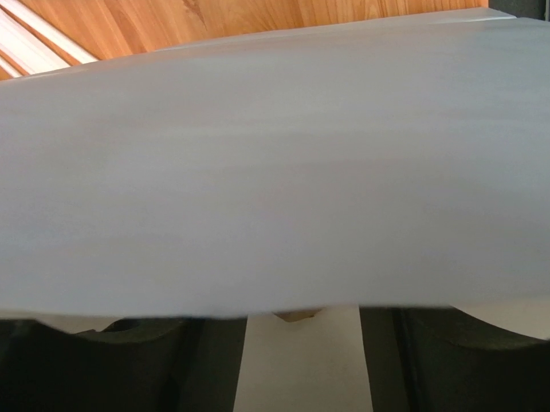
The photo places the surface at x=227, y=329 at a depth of ten centimetres.
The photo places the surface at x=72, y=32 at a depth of thirty-three centimetres.
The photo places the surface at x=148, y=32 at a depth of thirty-one centimetres.
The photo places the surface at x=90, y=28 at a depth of thirty-two centimetres.
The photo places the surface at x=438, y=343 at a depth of six centimetres.
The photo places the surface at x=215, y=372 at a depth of nine centimetres.
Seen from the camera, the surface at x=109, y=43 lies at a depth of thirty-three centimetres.
